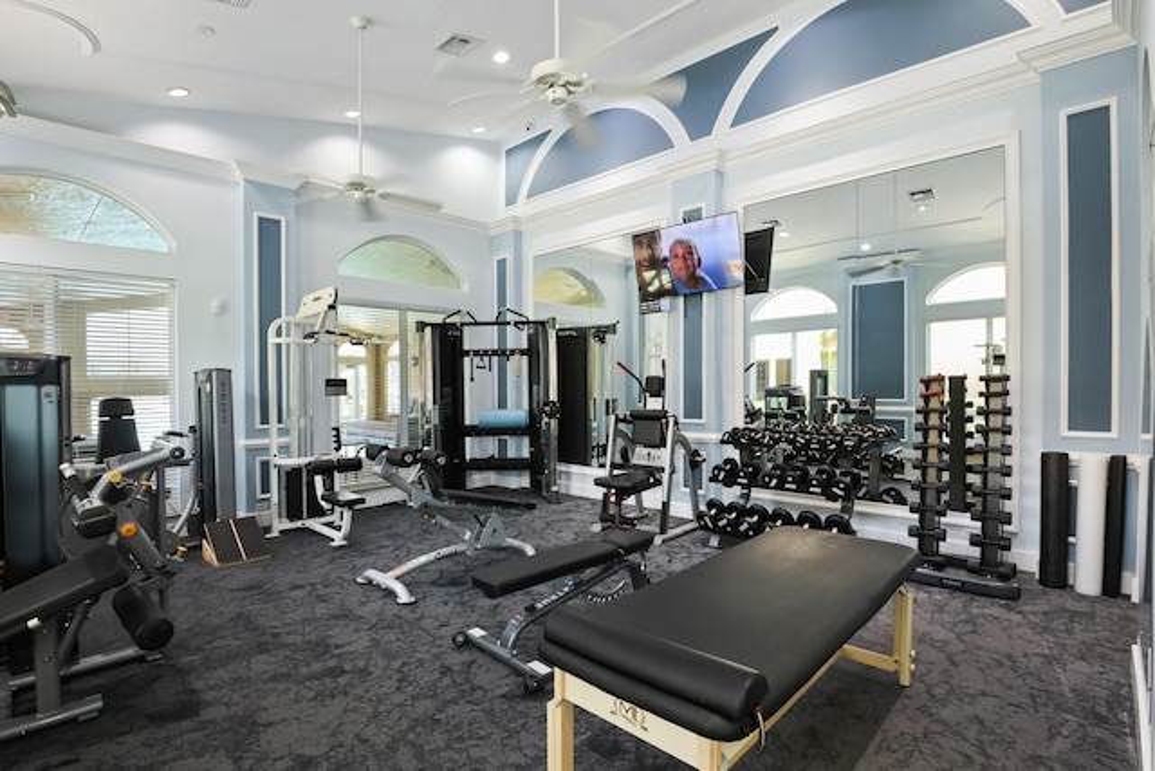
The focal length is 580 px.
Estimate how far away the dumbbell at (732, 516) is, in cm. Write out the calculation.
Edge pixels: (736, 501), (729, 535)
Actual size ≈ 26.1 cm
Size in the image = sqrt((736 - 729)^2 + (535 - 501)^2) = 35 px
Depth = focal length * actual size / size in the image = 580 * 26.1 / 35 = 432.5 cm
